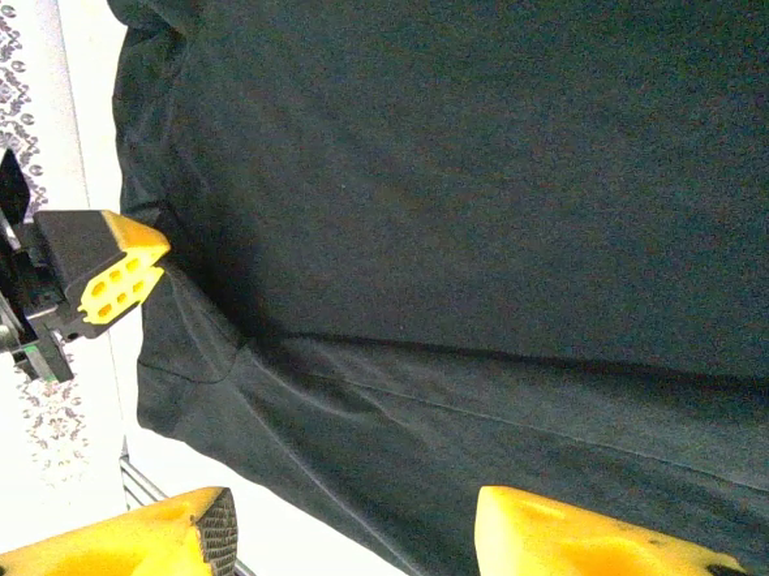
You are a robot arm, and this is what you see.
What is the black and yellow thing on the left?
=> A robot gripper
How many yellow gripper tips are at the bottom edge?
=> Two
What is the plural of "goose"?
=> Geese
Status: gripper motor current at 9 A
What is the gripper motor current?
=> The gripper motor current is 9 A.
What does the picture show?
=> A dark piece of fabric lies on a white surface, with yellow-tipped grippers around it.
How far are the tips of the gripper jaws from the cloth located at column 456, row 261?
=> 0.150 meters
